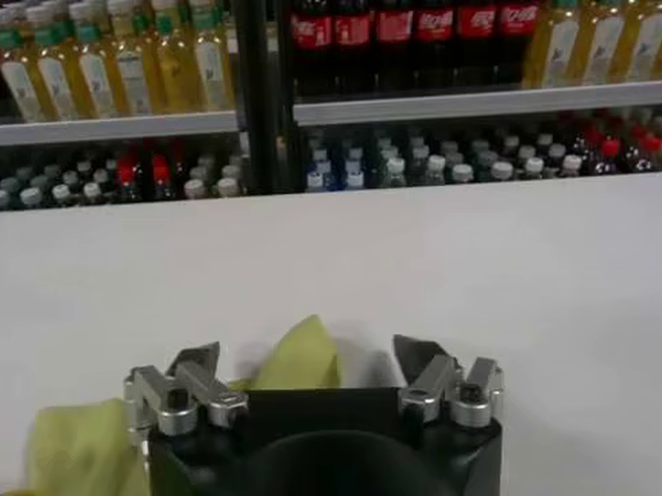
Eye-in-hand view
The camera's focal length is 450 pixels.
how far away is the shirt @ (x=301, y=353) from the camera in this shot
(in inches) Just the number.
8.2

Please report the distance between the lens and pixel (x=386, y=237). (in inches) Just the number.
12.5

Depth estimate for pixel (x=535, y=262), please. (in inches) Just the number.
11.5

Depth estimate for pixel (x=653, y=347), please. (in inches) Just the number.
9.1

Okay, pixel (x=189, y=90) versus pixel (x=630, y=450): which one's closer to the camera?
pixel (x=630, y=450)

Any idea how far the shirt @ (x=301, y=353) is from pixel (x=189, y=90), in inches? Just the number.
29.2

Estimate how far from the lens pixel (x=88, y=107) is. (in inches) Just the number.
32.3

